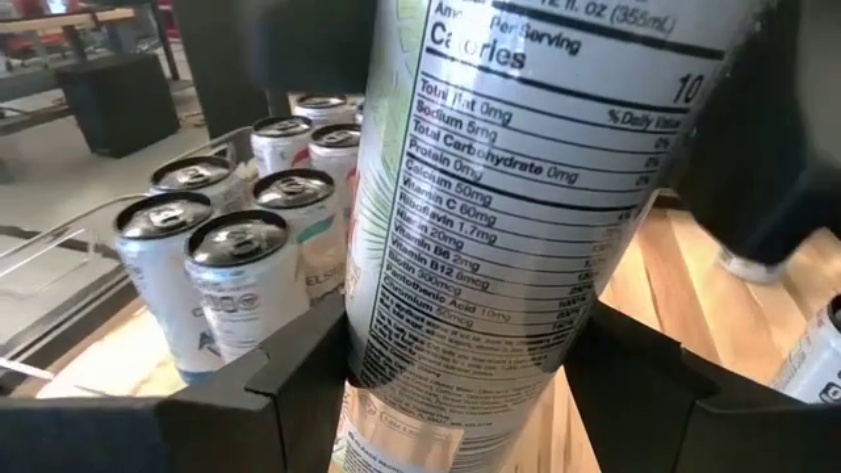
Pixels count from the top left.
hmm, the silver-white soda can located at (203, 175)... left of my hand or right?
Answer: left
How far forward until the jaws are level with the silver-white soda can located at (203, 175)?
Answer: ~18.3 cm
